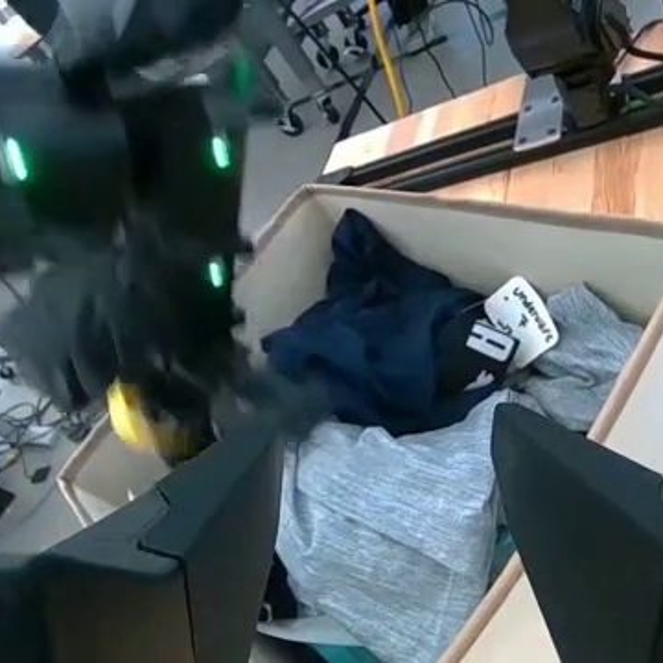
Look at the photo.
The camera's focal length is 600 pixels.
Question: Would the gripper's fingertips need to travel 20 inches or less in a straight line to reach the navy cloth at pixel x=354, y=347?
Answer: Yes

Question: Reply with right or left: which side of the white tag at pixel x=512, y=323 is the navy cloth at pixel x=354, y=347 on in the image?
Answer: left

